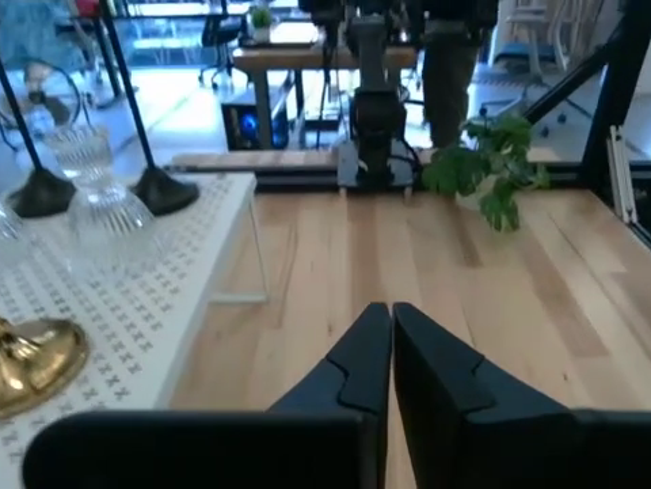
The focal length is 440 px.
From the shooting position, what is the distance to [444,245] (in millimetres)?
616

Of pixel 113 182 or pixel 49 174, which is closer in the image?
pixel 113 182

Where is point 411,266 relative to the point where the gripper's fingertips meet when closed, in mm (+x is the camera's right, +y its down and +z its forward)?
(98, 9, 468)

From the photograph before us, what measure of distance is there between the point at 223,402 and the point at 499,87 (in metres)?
3.729

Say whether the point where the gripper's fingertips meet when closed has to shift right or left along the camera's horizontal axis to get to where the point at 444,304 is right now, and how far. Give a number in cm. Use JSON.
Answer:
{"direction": "right", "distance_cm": 12.4}

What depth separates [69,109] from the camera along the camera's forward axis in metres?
3.421

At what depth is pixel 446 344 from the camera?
0.079 meters

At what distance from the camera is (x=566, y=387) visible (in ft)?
1.316

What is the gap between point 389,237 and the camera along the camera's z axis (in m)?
0.641

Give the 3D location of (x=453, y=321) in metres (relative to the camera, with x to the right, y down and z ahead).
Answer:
(0.145, 0.086, 0.487)

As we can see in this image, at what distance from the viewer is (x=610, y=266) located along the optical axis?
55.2 cm

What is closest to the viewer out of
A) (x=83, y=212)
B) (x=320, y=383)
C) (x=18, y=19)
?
(x=320, y=383)

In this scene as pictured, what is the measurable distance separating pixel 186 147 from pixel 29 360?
3.183 meters

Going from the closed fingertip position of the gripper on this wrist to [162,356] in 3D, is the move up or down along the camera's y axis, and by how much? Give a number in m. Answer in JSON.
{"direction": "down", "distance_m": 0.042}

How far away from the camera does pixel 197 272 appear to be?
0.314 meters

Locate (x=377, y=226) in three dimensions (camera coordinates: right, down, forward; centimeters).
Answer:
(8.1, -2.8, 66.9)

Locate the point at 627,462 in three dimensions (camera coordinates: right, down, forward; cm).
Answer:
(2.5, 1.8, 3.4)

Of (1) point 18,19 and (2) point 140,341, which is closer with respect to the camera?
(2) point 140,341

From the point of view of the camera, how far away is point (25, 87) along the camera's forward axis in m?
3.429

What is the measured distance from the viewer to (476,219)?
2.202 feet

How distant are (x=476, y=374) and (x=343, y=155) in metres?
0.738

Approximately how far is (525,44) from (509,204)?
12.545 ft

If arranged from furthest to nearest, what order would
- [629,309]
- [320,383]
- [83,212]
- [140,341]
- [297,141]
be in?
[297,141], [629,309], [83,212], [140,341], [320,383]

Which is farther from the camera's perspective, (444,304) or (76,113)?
(76,113)

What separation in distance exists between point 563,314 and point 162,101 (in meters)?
4.190

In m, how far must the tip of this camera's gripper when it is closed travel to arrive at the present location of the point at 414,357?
0.028

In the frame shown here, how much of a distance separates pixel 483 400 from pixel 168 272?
28.9cm
